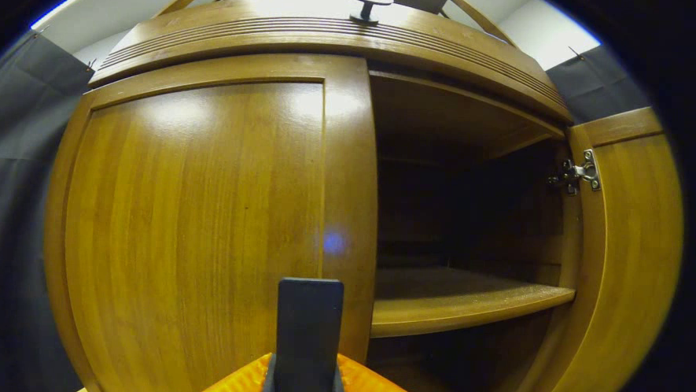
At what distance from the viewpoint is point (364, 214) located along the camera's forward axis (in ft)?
0.47

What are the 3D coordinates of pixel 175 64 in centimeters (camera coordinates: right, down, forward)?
(-13.5, -13.7, 15.0)

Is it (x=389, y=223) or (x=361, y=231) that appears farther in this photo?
(x=389, y=223)

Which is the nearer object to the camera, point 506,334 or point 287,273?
point 287,273

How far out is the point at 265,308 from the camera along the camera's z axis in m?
0.12

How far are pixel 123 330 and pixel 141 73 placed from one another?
0.24 metres

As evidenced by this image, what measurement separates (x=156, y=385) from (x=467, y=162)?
1.876ft

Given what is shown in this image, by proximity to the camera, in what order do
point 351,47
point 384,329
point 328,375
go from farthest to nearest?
point 351,47 → point 384,329 → point 328,375

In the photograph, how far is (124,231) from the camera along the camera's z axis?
0.11 metres

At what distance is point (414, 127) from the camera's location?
30.6 cm

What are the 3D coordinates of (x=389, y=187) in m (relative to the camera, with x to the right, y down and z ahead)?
(0.086, -0.021, 0.516)

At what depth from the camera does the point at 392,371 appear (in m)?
0.40

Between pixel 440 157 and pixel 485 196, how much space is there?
119 mm

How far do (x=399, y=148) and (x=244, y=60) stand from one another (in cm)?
31.3

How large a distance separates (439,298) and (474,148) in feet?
0.89

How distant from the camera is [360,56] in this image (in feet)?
0.58

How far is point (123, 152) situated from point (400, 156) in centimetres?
44.2

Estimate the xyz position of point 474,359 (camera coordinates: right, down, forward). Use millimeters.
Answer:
(251, 313, 324)

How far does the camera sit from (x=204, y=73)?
14.5 cm

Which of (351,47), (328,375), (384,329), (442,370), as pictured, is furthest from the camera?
(442,370)

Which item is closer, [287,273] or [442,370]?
[287,273]

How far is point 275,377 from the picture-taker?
0.08 m

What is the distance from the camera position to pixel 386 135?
13.92 inches
